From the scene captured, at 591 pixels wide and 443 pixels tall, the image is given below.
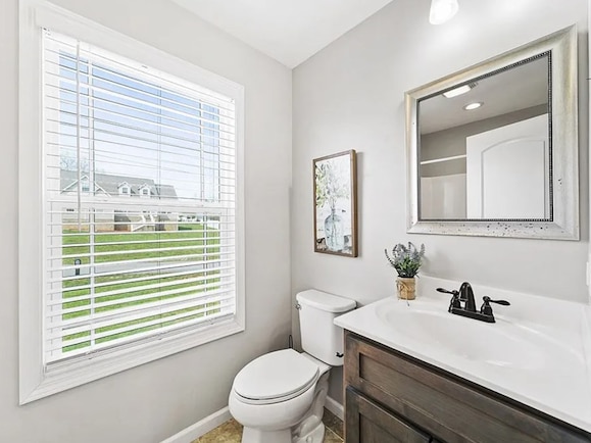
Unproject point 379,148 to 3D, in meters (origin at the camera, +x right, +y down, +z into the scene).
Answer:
(0.47, -0.41, 1.58)

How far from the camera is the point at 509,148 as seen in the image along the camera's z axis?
116 centimetres

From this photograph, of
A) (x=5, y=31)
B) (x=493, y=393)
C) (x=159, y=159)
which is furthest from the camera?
(x=159, y=159)

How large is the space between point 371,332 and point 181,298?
1.07 meters

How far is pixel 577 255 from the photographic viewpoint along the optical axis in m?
1.01

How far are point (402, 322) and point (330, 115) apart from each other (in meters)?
1.33

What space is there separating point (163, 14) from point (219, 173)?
89 centimetres

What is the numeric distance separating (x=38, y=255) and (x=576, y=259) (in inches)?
80.6

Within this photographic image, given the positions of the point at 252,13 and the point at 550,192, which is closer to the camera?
the point at 550,192

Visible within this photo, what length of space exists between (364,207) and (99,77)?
1.52m

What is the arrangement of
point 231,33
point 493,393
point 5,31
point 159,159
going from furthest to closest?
point 231,33 → point 159,159 → point 5,31 → point 493,393

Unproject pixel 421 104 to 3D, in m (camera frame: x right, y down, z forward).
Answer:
(0.63, -0.59, 1.41)

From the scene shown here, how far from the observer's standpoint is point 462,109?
4.23 feet

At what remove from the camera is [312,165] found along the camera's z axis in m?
1.96

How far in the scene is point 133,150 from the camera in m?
1.38

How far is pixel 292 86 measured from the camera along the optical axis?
2137mm

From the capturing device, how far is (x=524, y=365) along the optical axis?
0.97m

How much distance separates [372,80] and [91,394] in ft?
7.07

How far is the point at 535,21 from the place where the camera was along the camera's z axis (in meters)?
1.08

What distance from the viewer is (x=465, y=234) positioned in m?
1.26

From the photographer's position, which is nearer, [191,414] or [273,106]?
[191,414]

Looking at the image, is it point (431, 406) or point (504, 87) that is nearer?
point (431, 406)

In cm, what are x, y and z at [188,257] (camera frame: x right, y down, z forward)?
(-64, 21, 160)
